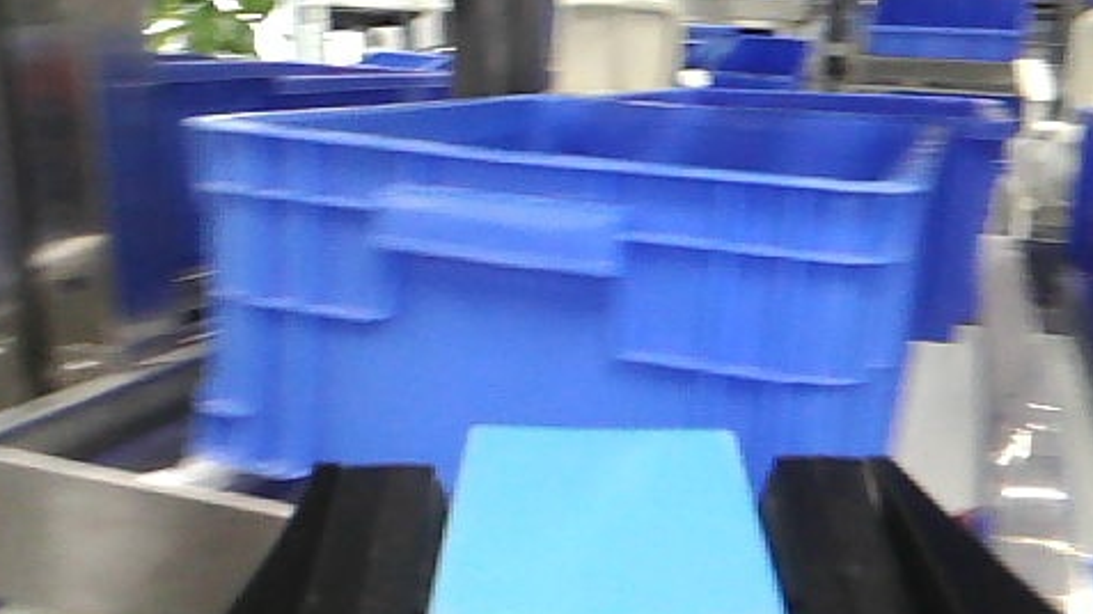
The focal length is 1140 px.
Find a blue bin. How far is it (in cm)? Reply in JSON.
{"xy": [514, 260], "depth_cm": 44.0}
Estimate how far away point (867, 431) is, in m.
0.45
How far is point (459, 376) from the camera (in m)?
0.48
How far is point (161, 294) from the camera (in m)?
0.68
